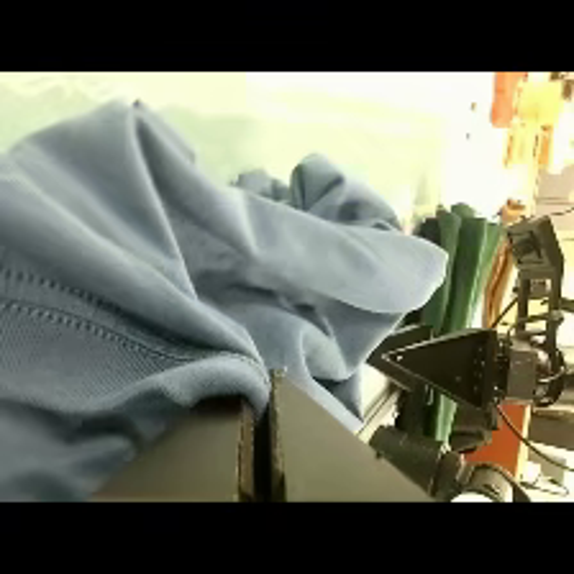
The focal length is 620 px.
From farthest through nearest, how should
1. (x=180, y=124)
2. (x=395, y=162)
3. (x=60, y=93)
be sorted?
1. (x=395, y=162)
2. (x=180, y=124)
3. (x=60, y=93)

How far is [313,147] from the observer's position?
0.427 m

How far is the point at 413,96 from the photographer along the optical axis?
0.625 meters

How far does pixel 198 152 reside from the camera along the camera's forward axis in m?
0.304

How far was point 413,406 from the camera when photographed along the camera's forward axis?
0.747 m

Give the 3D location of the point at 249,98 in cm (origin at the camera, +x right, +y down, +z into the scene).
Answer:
(-1.0, -10.9, 33.9)

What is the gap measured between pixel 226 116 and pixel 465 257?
516 millimetres

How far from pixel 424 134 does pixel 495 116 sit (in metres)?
0.502

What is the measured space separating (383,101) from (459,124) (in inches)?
13.71

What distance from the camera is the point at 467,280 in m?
0.761

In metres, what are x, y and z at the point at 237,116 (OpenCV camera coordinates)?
(-0.016, -0.097, 0.330)

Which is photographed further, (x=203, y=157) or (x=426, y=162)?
(x=426, y=162)

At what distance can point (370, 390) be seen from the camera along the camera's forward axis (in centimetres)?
65.0

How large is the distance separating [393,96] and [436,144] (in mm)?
200

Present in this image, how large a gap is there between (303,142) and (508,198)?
1155 mm

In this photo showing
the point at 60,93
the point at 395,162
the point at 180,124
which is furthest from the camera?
the point at 395,162

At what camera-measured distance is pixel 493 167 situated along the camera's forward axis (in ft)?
3.882

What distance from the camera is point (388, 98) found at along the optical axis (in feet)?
1.817

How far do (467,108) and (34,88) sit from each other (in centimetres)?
77.9

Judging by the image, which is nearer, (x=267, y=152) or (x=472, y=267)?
(x=267, y=152)

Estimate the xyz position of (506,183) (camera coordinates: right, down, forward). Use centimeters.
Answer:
(53.1, -25.4, 137.1)

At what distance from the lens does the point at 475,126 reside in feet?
3.100

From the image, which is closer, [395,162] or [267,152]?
[267,152]
